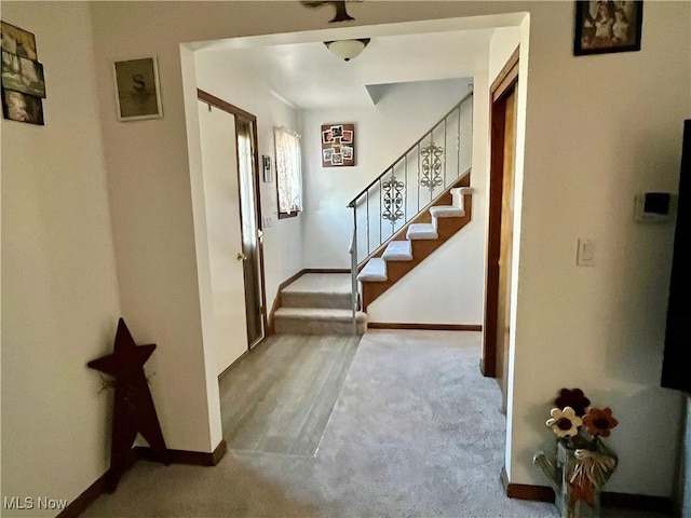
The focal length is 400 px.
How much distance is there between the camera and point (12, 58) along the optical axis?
1.52m

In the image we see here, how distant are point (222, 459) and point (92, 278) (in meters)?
1.15

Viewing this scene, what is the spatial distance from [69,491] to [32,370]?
1.97 ft

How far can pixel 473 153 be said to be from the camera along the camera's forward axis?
3.75 meters

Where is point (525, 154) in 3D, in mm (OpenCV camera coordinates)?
(721, -418, 1616)

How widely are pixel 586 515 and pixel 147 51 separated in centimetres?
275

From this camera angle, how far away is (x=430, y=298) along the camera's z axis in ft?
13.3

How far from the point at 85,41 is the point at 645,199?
2486 millimetres

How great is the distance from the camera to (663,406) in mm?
1685

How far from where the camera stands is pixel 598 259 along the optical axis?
1628mm

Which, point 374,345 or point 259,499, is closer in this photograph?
point 259,499

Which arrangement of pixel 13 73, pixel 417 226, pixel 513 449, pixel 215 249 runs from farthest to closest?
pixel 417 226, pixel 215 249, pixel 513 449, pixel 13 73

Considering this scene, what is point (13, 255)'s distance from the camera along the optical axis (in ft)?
5.03

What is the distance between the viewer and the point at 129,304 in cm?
207

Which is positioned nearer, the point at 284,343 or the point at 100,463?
the point at 100,463

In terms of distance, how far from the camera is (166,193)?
1.94m

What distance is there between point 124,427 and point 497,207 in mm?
2567

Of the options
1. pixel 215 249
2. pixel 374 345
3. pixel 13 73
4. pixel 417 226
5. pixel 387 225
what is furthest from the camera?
pixel 387 225

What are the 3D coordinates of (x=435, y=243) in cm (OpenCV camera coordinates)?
(89, -15, 396)

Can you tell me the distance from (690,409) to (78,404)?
2.58 meters

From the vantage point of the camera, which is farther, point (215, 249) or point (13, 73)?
point (215, 249)

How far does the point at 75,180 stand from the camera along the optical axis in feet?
5.91

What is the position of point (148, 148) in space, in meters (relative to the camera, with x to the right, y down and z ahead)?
(-0.94, -0.53, 1.92)
